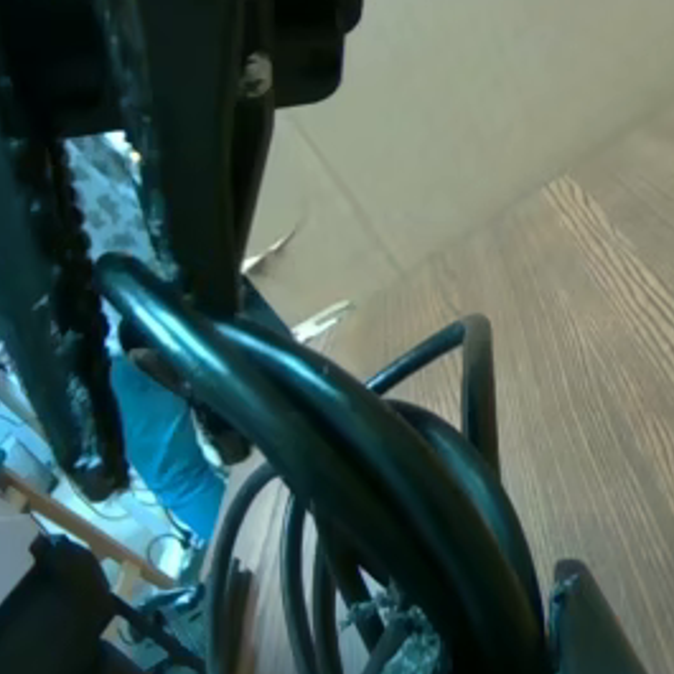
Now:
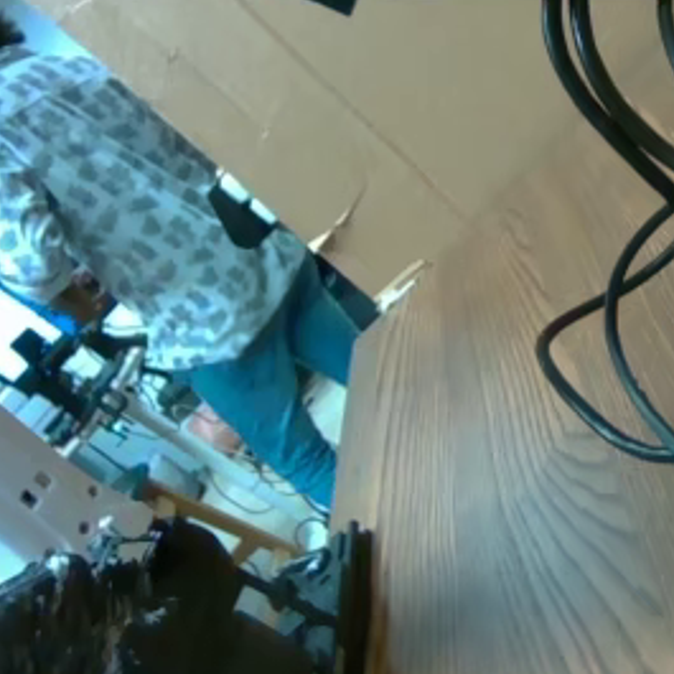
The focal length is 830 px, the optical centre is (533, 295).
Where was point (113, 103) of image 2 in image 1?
hidden
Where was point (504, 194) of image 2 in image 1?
[443, 252]
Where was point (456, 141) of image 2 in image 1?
[406, 192]
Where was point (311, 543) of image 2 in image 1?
[163, 560]
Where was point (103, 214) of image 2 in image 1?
hidden
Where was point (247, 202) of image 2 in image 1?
hidden
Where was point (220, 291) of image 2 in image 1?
hidden
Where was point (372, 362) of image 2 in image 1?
hidden
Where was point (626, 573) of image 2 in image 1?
hidden
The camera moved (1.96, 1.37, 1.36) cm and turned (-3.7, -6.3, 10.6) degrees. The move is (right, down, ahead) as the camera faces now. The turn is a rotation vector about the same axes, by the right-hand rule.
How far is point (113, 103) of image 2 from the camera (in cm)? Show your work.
Same point in image 1: hidden, so can't triangulate
Depth by eye ≈ 160.7 cm
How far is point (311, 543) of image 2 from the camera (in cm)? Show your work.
Same point in image 1: (163, 560)
Lens distortion: small
Corrected for the turn = (163, 560) rotated by (3.7, 6.3, -10.6) degrees = (320, 545)
Parallax in x = 320 − 311 = 9 px, too small to triangulate
Depth by eye ≈ 278.3 cm
